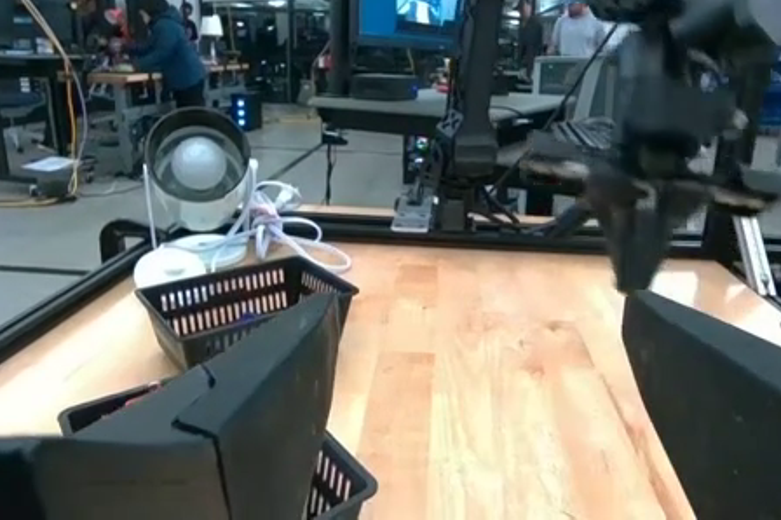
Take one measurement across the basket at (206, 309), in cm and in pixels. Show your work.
Actual size: about 15.9 cm
Edges: (155, 331), (348, 283)
Size in pixels = sqrt((348 - 155)^2 + (331 - 283)^2) = 199 px
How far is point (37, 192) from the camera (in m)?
3.73
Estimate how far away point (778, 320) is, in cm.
59.1
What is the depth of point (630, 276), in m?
0.40
